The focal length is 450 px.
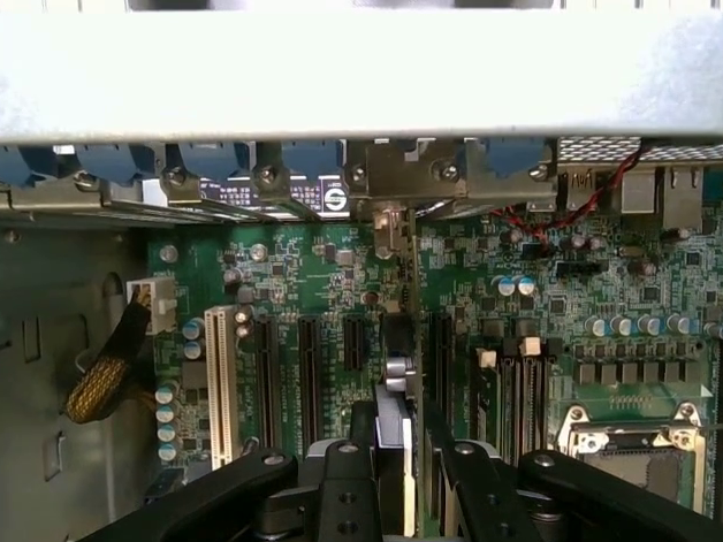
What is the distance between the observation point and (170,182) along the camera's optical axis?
9.9 centimetres

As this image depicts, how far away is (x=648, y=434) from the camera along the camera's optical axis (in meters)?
0.22

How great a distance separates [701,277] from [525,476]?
0.18 m

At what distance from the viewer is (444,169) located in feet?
0.33

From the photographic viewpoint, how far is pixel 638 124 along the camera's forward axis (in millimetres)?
61

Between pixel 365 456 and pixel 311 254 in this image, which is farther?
pixel 311 254

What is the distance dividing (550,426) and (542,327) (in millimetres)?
49

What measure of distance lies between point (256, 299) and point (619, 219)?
0.577ft

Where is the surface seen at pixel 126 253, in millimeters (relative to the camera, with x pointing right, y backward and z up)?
(-107, -205, 8)

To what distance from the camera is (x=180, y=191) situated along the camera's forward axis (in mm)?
101

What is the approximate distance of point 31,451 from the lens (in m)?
0.14

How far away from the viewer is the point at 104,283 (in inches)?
7.40

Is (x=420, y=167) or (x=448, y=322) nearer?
(x=420, y=167)

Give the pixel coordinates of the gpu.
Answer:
[397,342]

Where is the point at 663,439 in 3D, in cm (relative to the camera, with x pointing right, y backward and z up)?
(14.9, -22.0, -8.3)

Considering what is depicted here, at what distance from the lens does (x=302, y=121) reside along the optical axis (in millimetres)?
59

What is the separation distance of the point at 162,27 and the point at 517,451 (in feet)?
0.73

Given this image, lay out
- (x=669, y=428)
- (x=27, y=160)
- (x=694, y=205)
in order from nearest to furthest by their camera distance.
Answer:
1. (x=27, y=160)
2. (x=694, y=205)
3. (x=669, y=428)
